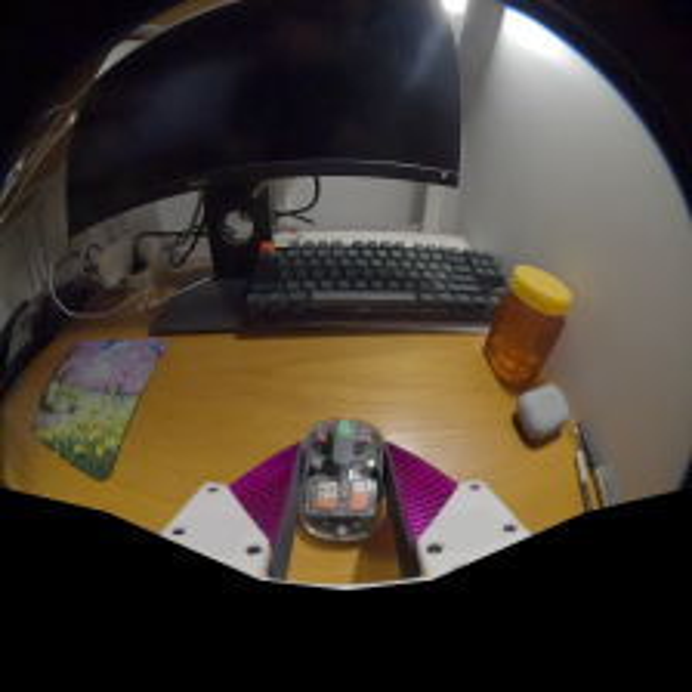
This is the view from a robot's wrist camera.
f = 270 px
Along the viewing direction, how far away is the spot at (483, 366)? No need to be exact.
~29 centimetres
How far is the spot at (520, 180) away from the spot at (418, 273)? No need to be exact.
~22 centimetres
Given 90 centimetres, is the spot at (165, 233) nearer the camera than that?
yes
